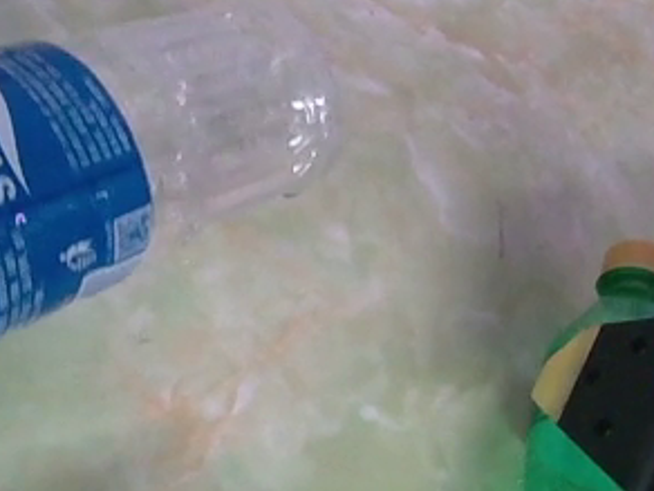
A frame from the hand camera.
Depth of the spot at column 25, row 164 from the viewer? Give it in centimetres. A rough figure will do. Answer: 19 centimetres from the camera.
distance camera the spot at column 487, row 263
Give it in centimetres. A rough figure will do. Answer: About 36 centimetres from the camera.
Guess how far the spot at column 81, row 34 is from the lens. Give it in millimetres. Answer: It's 282 millimetres away.
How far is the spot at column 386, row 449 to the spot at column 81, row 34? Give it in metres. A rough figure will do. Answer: 0.17 metres or so.
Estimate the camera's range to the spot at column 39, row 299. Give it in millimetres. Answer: It's roughly 199 millimetres from the lens.
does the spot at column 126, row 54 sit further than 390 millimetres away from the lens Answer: Nope.
